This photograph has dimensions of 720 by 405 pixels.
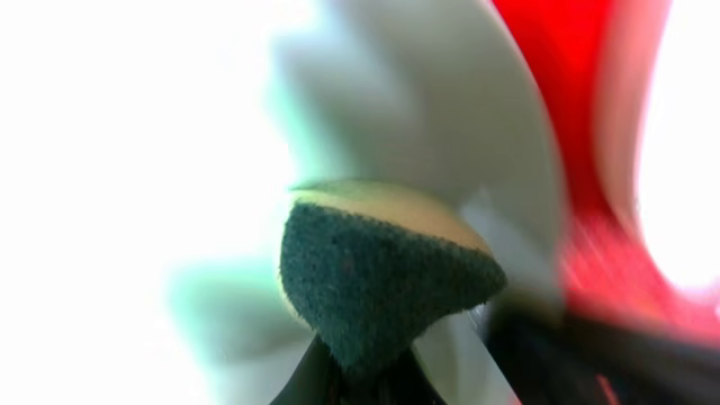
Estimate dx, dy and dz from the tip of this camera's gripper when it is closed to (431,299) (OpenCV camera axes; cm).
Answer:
(1.5, -1.4, -2.1)

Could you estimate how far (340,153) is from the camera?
78mm

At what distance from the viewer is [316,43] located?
0.225 feet

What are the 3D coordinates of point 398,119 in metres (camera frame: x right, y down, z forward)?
(0.008, -0.019, 0.081)

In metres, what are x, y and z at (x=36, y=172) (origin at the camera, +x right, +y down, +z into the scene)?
(-0.055, -0.005, 0.061)

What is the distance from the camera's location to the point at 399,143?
0.08 m

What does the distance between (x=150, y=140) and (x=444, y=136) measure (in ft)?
0.20

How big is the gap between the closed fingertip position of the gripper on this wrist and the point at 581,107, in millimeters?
85

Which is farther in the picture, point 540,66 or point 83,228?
point 540,66

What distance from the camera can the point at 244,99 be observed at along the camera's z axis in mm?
68

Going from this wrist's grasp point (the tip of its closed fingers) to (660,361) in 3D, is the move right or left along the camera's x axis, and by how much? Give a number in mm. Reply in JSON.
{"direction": "right", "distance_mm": 62}

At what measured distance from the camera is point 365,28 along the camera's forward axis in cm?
7.3

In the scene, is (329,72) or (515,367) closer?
(329,72)

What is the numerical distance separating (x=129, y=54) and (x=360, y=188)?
0.05 metres

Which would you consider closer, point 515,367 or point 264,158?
point 264,158

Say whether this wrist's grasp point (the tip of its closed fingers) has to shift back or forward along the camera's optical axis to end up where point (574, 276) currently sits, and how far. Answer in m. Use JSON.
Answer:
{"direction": "forward", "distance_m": 0.031}

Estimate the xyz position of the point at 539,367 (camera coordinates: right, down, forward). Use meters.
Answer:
(0.045, 0.041, 0.091)

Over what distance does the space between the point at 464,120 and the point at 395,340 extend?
0.173 ft

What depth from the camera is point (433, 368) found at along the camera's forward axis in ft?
0.39

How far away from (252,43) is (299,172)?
26 millimetres

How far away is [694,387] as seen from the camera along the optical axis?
0.07m

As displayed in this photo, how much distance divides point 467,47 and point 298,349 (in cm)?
8.5

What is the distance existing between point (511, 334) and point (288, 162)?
0.240ft

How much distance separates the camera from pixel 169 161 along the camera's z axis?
0.221ft

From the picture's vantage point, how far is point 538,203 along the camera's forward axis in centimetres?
11.0
